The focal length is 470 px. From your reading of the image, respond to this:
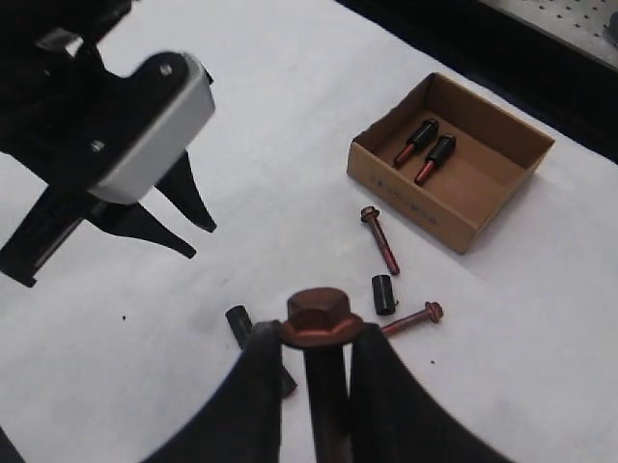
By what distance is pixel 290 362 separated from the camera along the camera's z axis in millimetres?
87

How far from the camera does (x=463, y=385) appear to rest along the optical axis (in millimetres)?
395

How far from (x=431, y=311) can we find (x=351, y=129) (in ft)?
0.735

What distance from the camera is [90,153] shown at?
0.196m

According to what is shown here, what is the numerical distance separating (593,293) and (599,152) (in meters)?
0.185

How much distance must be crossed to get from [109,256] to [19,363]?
0.112 metres

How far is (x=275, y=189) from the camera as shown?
48.9 cm

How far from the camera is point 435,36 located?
0.641m

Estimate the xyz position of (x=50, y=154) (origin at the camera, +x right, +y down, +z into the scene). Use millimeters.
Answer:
(-112, -23, 201)

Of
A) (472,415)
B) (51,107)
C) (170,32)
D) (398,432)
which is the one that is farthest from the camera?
(170,32)

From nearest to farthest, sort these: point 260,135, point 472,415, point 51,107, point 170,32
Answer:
1. point 51,107
2. point 472,415
3. point 260,135
4. point 170,32

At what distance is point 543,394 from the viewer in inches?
15.47

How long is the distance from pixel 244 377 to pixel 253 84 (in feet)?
1.696

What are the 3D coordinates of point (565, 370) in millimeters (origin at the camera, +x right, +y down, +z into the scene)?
(214, 137, 403)

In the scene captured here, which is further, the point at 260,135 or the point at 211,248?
the point at 260,135

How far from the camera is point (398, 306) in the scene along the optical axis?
429mm

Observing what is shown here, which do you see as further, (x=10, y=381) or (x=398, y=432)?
(x=10, y=381)

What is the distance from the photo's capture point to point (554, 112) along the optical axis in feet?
1.882

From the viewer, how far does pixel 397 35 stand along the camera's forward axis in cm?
63.8

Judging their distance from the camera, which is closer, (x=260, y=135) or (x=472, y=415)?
(x=472, y=415)

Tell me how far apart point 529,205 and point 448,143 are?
105mm

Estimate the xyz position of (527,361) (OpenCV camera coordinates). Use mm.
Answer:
(184, 130, 406)

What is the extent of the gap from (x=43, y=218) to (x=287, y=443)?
0.206 metres
